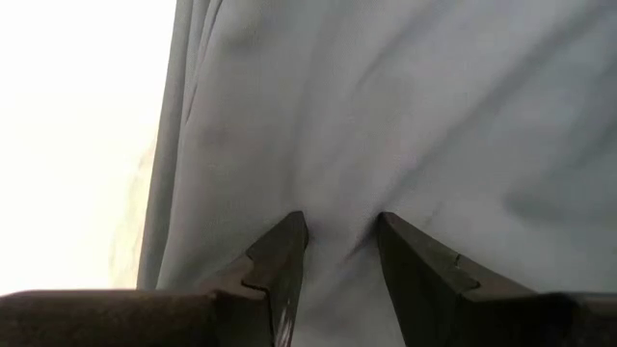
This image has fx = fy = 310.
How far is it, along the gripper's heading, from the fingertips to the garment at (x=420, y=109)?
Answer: 0.9 cm
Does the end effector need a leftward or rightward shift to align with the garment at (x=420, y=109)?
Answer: Right
